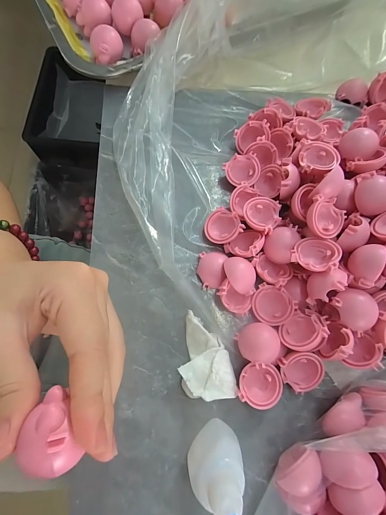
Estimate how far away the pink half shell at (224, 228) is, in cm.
20.5
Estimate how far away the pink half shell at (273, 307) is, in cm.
19.0
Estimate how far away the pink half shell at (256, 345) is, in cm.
18.1
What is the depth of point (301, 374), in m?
0.171
